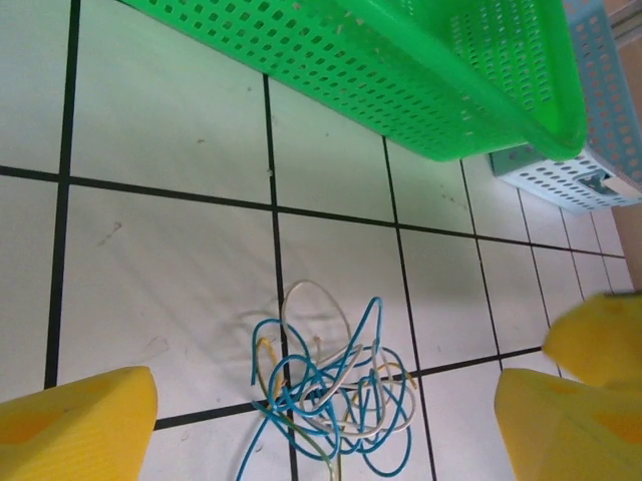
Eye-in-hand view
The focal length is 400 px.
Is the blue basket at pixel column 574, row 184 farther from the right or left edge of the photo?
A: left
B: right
A

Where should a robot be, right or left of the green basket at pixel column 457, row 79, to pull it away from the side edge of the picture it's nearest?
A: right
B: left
B

